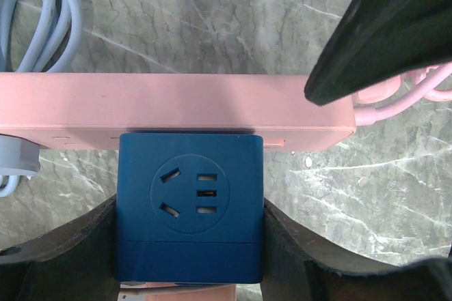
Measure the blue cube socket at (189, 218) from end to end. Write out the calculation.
Physical span: about 5.7 cm
Edges: (188, 282), (191, 134)
Span in the image = sqrt((191 - 188)^2 + (282 - 134)^2) = 148 px
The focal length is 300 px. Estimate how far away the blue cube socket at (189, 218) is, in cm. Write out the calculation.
Distance = focal length * physical span / span in the image = 300 * 5.7 / 148 = 11.6 cm
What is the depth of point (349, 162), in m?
0.24
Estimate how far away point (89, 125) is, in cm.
12.5
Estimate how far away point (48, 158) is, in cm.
23.6
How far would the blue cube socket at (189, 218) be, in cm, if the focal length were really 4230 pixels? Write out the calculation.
Distance = focal length * physical span / span in the image = 4230 * 5.7 / 148 = 162.9 cm
